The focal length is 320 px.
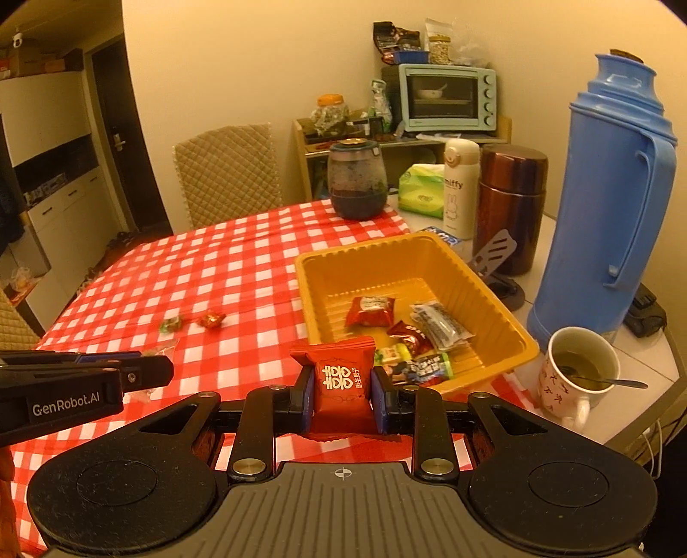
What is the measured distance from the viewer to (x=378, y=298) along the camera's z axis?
409 millimetres

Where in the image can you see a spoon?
(630, 383)

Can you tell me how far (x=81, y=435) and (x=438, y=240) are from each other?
22.78 inches

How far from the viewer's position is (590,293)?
0.263 m

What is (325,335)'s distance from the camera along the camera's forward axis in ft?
1.202

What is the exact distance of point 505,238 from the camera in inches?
15.52

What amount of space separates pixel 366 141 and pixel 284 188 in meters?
0.954

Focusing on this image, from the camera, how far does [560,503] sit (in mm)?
39

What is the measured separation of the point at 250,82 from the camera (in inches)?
46.11

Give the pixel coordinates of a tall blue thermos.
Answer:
[610, 206]

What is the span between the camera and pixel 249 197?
1270 millimetres

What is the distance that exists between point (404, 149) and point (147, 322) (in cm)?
119.4

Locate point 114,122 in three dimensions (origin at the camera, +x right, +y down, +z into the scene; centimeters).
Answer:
(-225.0, -172.6, 222.4)

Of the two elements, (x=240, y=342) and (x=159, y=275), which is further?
(x=159, y=275)

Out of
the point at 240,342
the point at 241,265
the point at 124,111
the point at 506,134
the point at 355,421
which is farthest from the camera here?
the point at 124,111

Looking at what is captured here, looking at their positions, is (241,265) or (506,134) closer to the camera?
(241,265)

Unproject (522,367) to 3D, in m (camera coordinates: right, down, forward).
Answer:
(0.211, 0.083, 0.328)

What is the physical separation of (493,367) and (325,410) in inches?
7.94

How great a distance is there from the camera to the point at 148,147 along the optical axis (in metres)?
1.236
